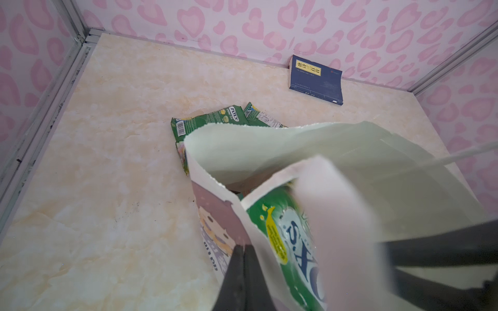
Right or left: which way to slide the gripper toward the green snack pouch seen at [230, 114]?
left
If the gripper moves 700 mm in the direction it points, is it still short of the green snack pouch seen at [230, 114], or not? Yes or no?
No
